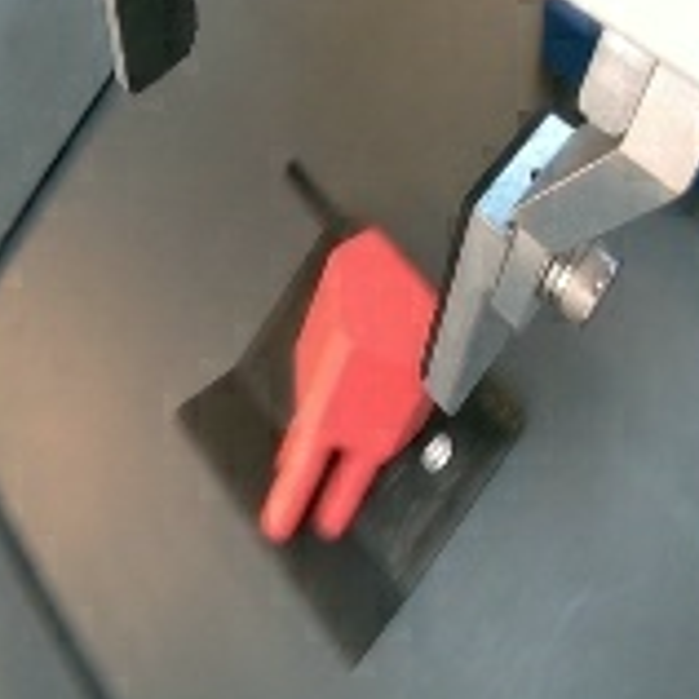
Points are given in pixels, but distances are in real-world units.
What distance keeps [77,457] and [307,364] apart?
179 millimetres

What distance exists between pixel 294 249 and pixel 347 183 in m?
0.04

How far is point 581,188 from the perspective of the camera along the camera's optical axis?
105 millimetres

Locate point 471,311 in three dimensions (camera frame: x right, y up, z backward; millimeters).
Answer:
(21, 5, -128)

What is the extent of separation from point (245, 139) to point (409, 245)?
0.10 m

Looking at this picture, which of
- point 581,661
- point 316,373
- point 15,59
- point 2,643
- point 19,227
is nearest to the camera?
point 316,373

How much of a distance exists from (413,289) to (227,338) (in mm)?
129

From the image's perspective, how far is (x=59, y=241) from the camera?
394 mm

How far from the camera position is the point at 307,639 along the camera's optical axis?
338 mm

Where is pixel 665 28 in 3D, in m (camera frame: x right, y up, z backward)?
(0.033, 0.026, -0.078)

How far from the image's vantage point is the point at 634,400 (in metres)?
0.32

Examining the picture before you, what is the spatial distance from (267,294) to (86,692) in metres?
0.19

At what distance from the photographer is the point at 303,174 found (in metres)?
0.29

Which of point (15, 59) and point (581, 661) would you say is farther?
point (15, 59)

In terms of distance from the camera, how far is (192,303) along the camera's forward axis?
1.215ft

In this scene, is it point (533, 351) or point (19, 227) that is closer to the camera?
point (533, 351)

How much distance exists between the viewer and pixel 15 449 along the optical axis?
386 millimetres

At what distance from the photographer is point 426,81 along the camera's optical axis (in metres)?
0.35

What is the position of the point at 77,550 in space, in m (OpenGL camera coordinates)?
(-0.151, -0.084, -0.370)

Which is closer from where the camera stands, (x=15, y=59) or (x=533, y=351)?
(x=533, y=351)

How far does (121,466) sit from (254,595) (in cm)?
9.2

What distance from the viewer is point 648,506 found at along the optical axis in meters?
0.31

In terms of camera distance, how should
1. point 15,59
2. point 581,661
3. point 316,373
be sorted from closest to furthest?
point 316,373, point 581,661, point 15,59
